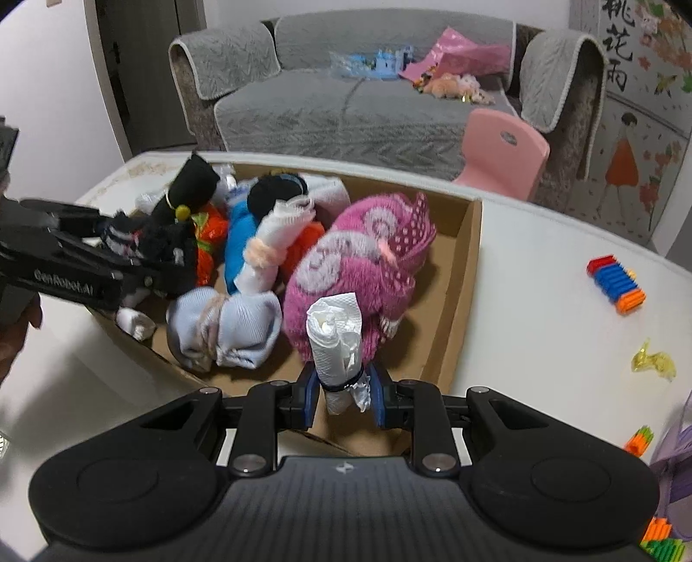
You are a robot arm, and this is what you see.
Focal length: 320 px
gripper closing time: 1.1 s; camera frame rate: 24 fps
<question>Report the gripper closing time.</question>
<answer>1.1 s</answer>
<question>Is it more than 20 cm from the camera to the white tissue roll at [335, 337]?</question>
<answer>no</answer>
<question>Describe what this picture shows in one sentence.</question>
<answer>A black gripper holds a small white plastic-wrapped bundle over an open box of rolled-up fabric items on a white table, with a grey-covered sofa in the background.</answer>
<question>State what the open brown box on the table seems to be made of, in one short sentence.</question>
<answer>It seems to be made of cardboard.</answer>
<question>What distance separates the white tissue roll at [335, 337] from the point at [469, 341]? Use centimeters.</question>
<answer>13.5 cm</answer>
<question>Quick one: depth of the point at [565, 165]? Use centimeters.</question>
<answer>74.4 cm</answer>
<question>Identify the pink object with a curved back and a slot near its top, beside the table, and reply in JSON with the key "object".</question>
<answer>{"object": "chair"}</answer>
